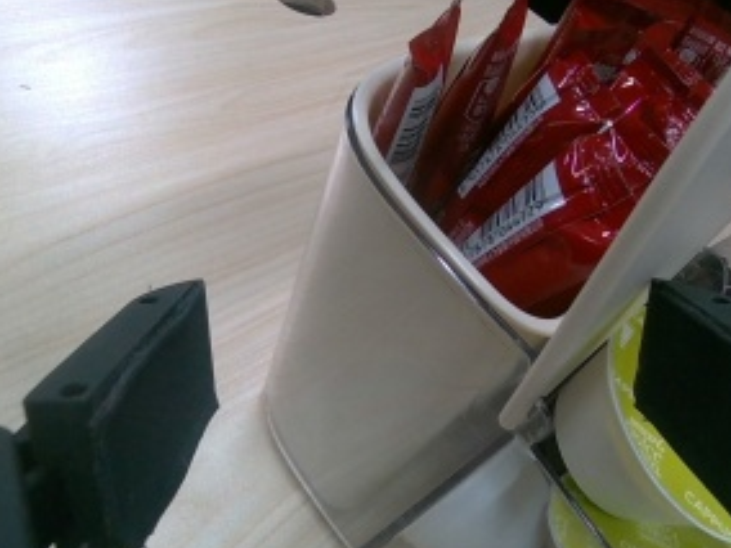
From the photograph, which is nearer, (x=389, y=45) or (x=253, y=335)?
(x=253, y=335)

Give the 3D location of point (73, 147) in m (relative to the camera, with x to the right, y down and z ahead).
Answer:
(-0.141, -0.061, 0.268)

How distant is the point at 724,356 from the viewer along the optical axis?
0.073 metres

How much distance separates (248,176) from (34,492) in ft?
0.803

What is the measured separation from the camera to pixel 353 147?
11.3 cm

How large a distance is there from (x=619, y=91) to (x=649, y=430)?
0.094 metres

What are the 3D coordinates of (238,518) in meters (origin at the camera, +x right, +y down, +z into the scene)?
(-0.044, 0.083, 0.190)

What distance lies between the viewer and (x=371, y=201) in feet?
0.364

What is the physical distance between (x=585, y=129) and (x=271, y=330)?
159mm

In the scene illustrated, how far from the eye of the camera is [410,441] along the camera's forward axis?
136mm

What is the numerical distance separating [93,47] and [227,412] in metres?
0.235

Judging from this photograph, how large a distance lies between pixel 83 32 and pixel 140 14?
42 mm

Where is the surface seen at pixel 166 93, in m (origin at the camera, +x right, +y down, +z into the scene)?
(-0.112, -0.101, 0.314)

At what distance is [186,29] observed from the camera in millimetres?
358

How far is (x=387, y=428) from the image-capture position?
14.2cm

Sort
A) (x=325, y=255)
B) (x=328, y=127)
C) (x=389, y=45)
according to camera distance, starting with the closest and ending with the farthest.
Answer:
(x=325, y=255)
(x=328, y=127)
(x=389, y=45)

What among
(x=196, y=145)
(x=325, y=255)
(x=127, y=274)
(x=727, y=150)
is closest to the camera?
(x=727, y=150)

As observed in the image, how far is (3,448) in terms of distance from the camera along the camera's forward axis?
0.062 meters

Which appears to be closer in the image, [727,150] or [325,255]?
[727,150]

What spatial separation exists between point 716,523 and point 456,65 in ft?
0.378

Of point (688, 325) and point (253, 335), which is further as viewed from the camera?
point (253, 335)

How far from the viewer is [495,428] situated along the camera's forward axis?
109 millimetres

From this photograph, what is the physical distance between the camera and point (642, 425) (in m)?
0.119
